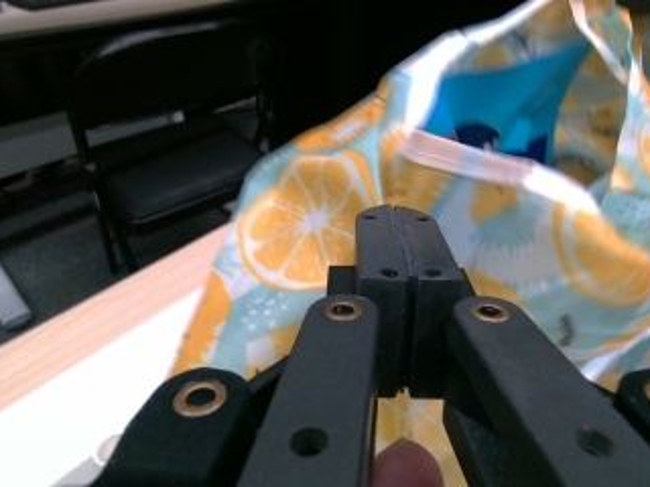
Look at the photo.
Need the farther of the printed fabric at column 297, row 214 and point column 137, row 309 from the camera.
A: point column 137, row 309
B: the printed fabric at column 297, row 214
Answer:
A
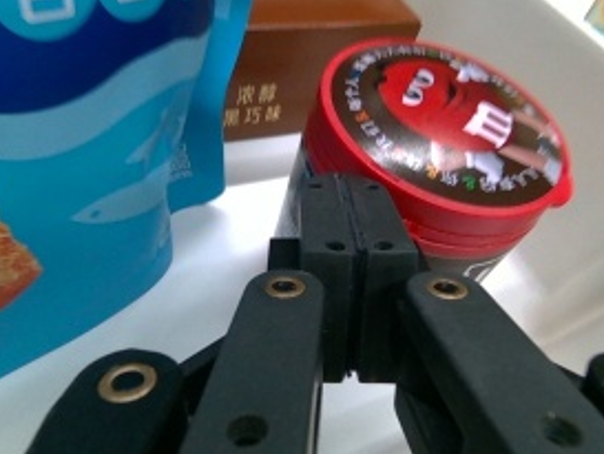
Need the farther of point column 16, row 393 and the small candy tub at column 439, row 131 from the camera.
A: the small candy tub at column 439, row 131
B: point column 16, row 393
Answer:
B
